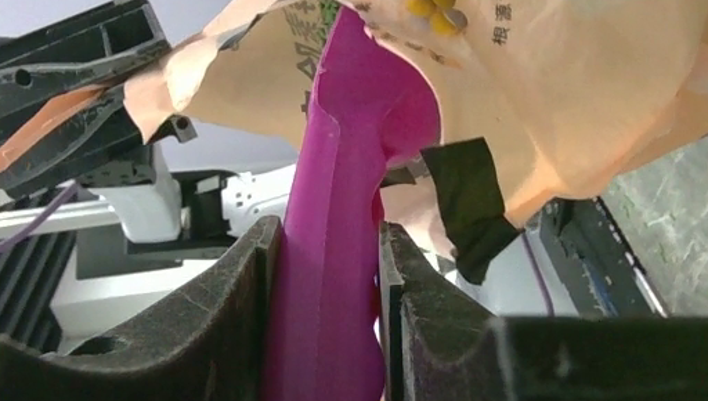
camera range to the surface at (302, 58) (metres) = 0.206
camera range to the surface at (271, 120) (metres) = 0.215
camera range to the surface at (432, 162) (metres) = 0.169
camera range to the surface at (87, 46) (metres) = 0.284
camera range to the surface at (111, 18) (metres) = 0.284
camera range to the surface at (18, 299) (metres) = 3.101
